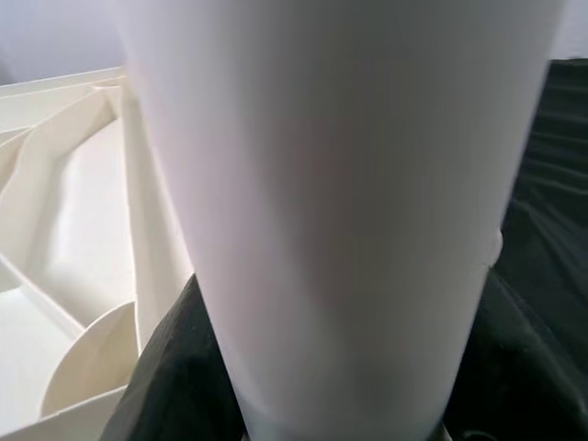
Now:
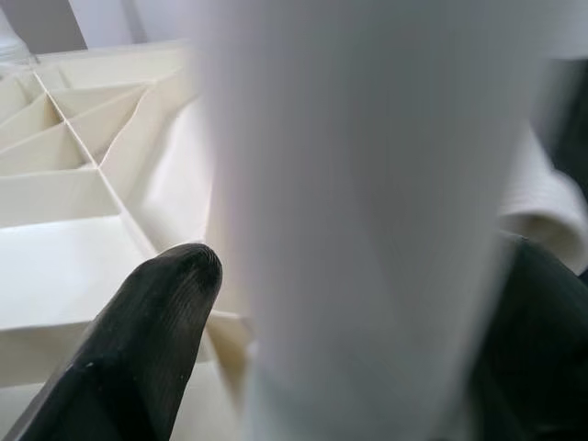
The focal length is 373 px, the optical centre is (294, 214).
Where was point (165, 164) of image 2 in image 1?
[66, 219]
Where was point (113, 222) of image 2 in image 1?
[12, 298]
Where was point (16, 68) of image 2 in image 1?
out of view
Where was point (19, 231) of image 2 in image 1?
out of view
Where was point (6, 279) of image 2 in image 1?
out of view
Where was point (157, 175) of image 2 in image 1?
[59, 234]
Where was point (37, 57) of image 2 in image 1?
out of view
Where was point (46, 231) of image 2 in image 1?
out of view
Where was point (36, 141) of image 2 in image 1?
out of view
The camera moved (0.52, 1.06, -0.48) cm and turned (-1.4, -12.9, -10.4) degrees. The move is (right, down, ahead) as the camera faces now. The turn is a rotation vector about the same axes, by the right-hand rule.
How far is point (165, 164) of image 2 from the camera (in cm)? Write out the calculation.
In image 1: (66, 219)
Lens distortion: small
Corrected for the turn = (66, 219) rotated by (1.4, 12.9, 10.4) degrees = (172, 180)
Disparity in y = 180 - 164 = 16 px
Pixels from centre = 180 - 214 = -34 px
Depth = (focal length * move down - pixels from centre * move ahead) / disparity = (373 * 1.06 - (-34) * (-0.48)) / 16 = (395.38 - 16.32) / 16 = 379.06 / 16 = 23.7 cm
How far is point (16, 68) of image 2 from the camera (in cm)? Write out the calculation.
In image 1: out of view, so can't triangulate
Depth by eye: about 38.0 cm
